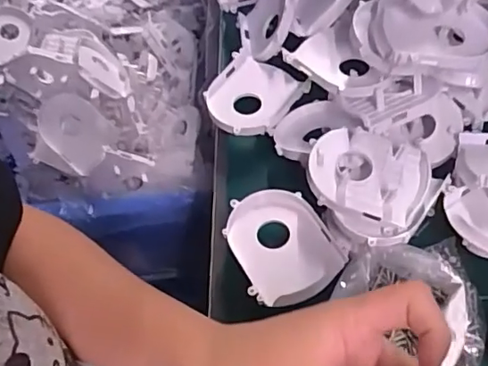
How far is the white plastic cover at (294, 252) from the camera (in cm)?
37.2
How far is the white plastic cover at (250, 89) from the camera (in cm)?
44.4
